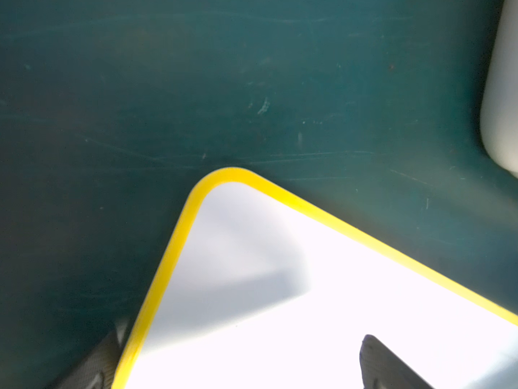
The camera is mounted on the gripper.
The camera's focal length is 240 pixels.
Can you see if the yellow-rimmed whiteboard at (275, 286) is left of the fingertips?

no

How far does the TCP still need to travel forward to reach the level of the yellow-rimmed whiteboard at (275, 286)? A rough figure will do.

approx. 1 in

